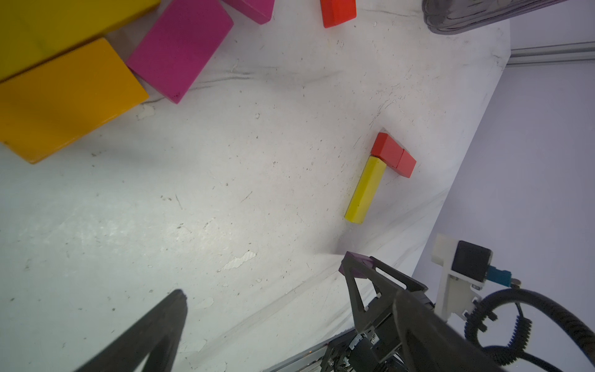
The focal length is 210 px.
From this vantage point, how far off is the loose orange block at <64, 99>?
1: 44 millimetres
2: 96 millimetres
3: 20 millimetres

2

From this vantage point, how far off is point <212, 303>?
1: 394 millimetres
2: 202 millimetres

2

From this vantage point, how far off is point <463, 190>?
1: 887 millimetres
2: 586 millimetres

2

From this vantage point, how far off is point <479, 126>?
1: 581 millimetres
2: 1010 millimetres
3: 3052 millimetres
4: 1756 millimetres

1

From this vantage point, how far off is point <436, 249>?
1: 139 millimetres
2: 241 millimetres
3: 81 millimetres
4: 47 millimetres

2

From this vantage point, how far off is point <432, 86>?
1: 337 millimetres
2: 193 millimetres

1

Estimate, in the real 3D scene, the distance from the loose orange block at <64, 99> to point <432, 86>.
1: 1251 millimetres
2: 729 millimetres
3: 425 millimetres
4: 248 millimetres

3

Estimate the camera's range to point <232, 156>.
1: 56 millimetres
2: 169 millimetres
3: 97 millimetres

2

